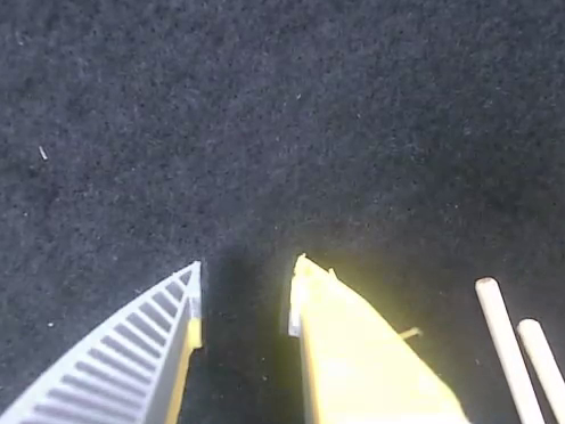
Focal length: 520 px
Operator: Give the depth of the spot at pixel (436, 39) relative to the camera. Answer in a sentence.
Robot: The camera is separated from the spot at pixel (436, 39) by 5 inches.
Operator: Give the depth of the spot at pixel (82, 108) relative to the camera. Answer in a sentence.
Robot: The camera is separated from the spot at pixel (82, 108) by 5 inches.
Operator: Give the depth of the spot at pixel (243, 217) relative to the camera. Answer in a sentence.
Robot: The camera is separated from the spot at pixel (243, 217) by 5 inches.
Operator: Give the depth of the spot at pixel (3, 378) relative to the camera. Answer in a sentence.
Robot: The camera is separated from the spot at pixel (3, 378) by 5 inches.
Operator: Give the depth of the spot at pixel (62, 220) relative to the camera. Answer in a sentence.
Robot: The camera is separated from the spot at pixel (62, 220) by 5 inches.
Operator: Give the depth of the spot at pixel (562, 351) relative to the camera. Answer in a sentence.
Robot: The camera is separated from the spot at pixel (562, 351) by 6 inches.
Operator: What's the distance between the spot at pixel (3, 378) and the spot at pixel (436, 39)? Answer in a sentence.
Robot: The spot at pixel (3, 378) and the spot at pixel (436, 39) are 6 inches apart.
